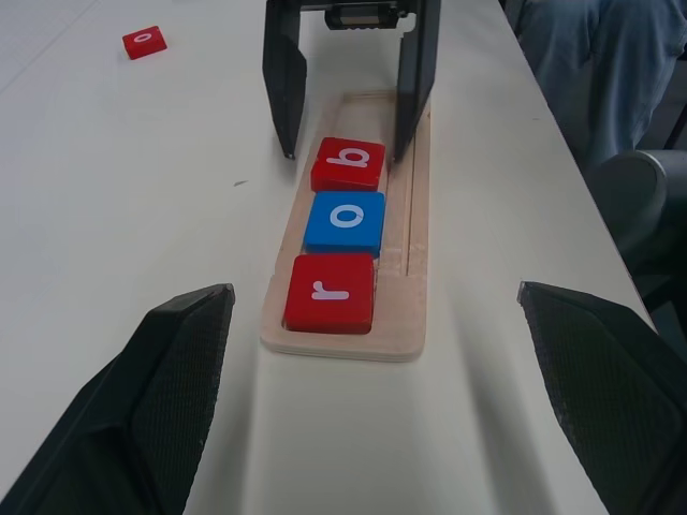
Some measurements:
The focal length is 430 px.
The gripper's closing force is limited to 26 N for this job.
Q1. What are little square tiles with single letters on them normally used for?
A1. They are normally used for spelling out words or learning letters.

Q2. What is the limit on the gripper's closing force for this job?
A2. 26 N

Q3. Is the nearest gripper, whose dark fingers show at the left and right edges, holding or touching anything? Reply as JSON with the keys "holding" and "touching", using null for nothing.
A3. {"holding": null, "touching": null}

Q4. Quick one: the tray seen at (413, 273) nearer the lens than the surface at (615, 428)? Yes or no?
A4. No

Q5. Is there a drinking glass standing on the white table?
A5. No, there isn't.

